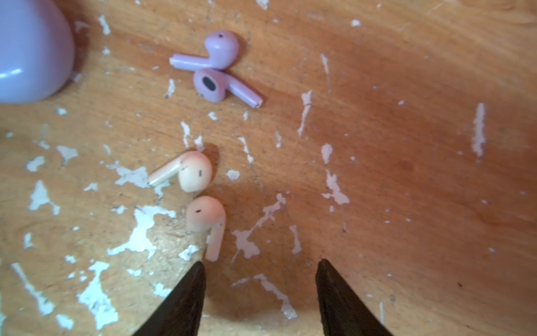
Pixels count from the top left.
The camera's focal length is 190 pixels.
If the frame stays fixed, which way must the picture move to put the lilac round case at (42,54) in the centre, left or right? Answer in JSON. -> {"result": "right"}
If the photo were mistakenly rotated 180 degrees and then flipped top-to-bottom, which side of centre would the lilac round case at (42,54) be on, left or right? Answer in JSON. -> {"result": "right"}
